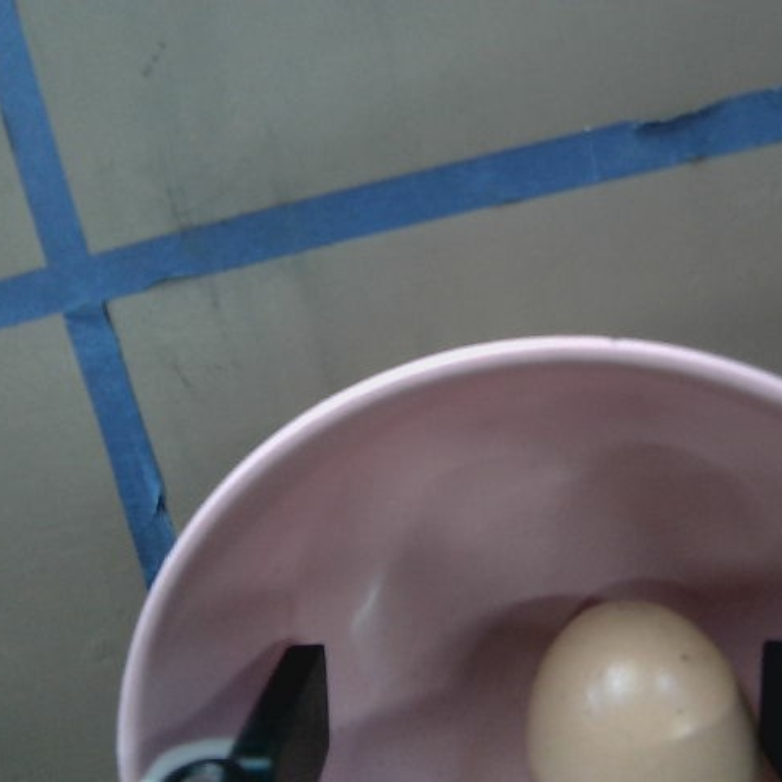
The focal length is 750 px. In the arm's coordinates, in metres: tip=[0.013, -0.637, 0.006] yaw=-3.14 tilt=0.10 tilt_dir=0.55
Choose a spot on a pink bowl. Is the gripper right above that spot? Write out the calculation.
Pink bowl: pixel (429, 522)
Going straight down, the gripper lands at: (540, 664)
Gap right in the picture: about -0.022 m
Gap up in the picture: about 0.033 m
Picture right, in the arm's axes = (cos(yaw), sin(yaw)) = (cos(-3.14), sin(-3.14)) = (-1.000, -0.002)
Picture up, in the arm's axes = (-sin(yaw), cos(yaw)) = (0.002, -1.000)
Move = gap right * picture right + gap up * picture up = -0.022 * (-1.000, -0.002) + 0.033 * (0.002, -1.000) = (0.022, -0.033) m
New position = tip + move = (0.013, -0.637) + (0.022, -0.033) = (0.035, -0.670) m
Length of the move = sqrt(0.022^2 + (-0.033)^2) = 0.040 m
Lined up (within 0.02 m)? 0.040 >= 0.02, so no
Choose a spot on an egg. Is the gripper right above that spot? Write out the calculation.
Egg: pixel (634, 701)
Going straight down, the gripper lands at: (540, 664)
Gap right in the picture: about 0.017 m
Gap up in the picture: about 0.011 m, ignoring height (the point only appears below the landing spot because of the viewpoint)
Picture right, in the arm's axes = (cos(yaw), sin(yaw)) = (cos(-3.14), sin(-3.14)) = (-1.000, -0.002)
Picture up, in the arm's axes = (-sin(yaw), cos(yaw)) = (0.002, -1.000)
Move = gap right * picture right + gap up * picture up = 0.017 * (-1.000, -0.002) + 0.011 * (0.002, -1.000) = (-0.017, -0.011) m
New position = tip + move = (0.013, -0.637) + (-0.017, -0.011) = (-0.004, -0.648) m
Length of the move = sqrt((-0.017)^2 + (-0.011)^2) = 0.02025 m
Lined up (within 0.02 m)? 0.02025 >= 0.02, so no
